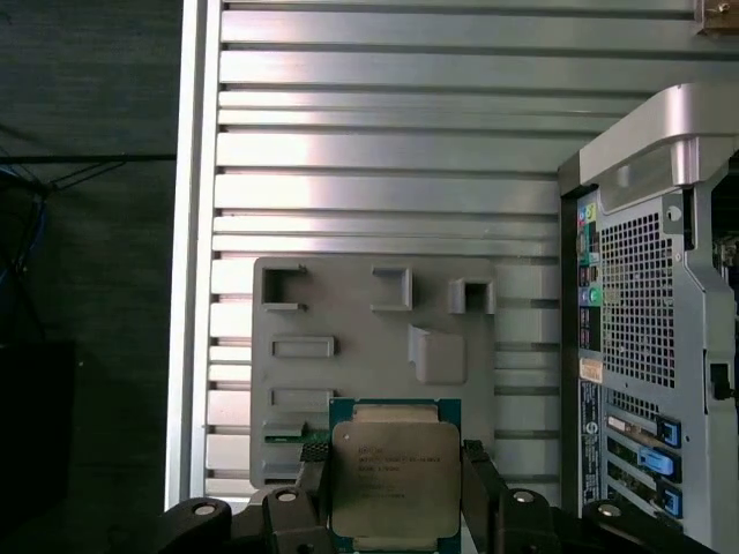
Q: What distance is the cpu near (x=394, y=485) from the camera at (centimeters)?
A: 15.0 centimeters
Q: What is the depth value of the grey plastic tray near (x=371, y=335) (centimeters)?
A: 41.2 centimeters
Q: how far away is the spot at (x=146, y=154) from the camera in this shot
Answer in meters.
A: 1.282 meters
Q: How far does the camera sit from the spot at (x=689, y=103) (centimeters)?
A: 25.6 centimeters
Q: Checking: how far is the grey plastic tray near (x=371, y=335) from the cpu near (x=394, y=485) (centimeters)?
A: 26.2 centimeters
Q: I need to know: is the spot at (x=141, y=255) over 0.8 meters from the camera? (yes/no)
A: yes
